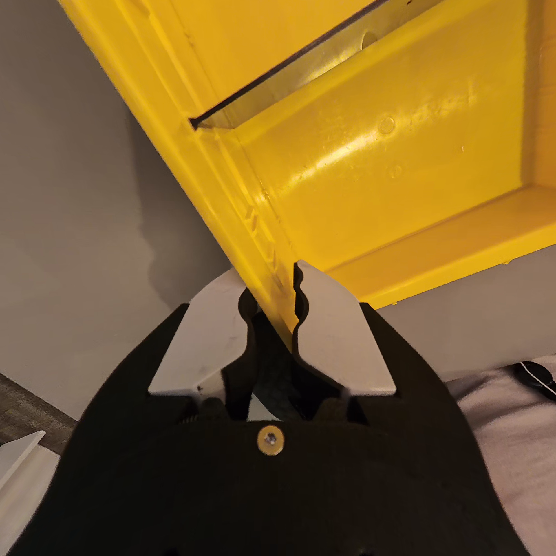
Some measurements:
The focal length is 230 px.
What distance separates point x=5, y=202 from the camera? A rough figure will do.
7 inches
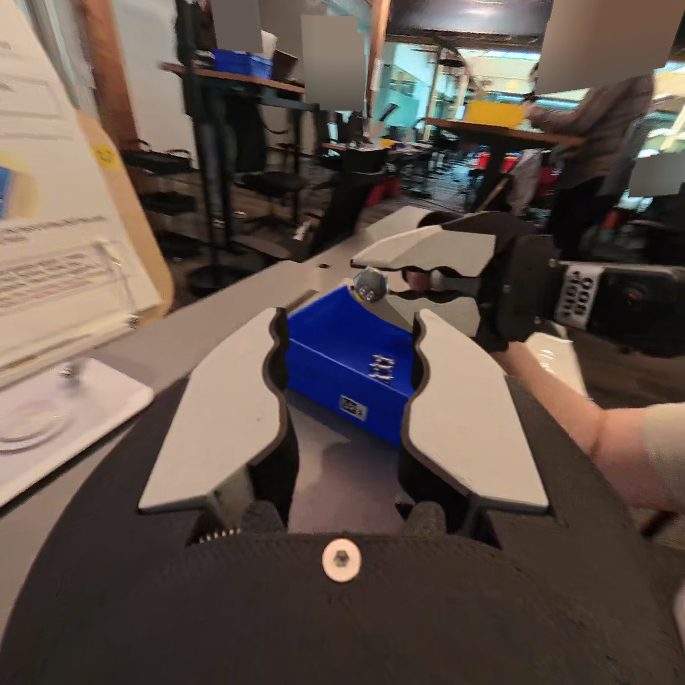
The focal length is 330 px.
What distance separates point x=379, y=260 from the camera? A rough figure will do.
7 inches
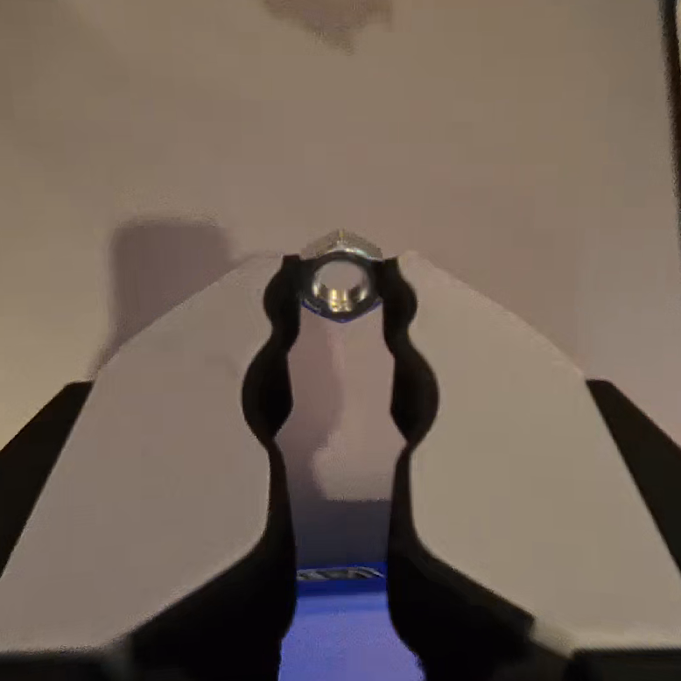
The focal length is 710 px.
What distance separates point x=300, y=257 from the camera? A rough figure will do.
5 inches
